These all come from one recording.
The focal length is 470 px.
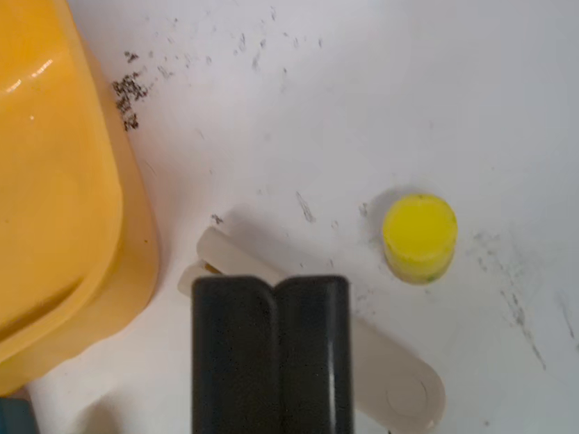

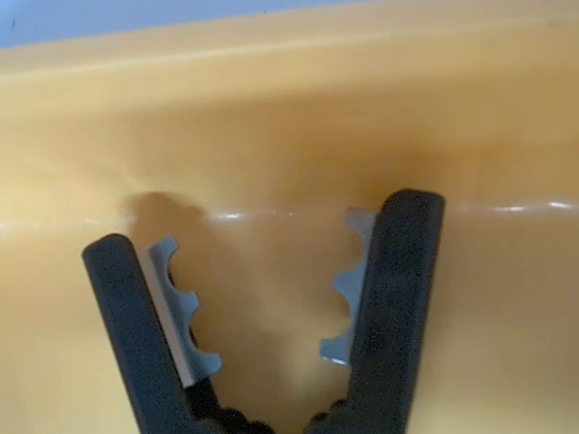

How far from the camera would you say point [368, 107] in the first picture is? 28.8cm.
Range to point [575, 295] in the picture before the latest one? 22.1cm.
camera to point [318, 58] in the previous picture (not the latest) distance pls 31.1cm.
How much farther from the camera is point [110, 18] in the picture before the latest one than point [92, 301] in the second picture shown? 21.5cm.
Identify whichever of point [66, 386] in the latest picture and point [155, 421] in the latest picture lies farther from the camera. Point [66, 386] in the latest picture.
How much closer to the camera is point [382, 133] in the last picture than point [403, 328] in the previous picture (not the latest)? 11.6cm.
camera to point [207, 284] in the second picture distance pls 15.5cm.
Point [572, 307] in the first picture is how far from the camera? 22.0cm.
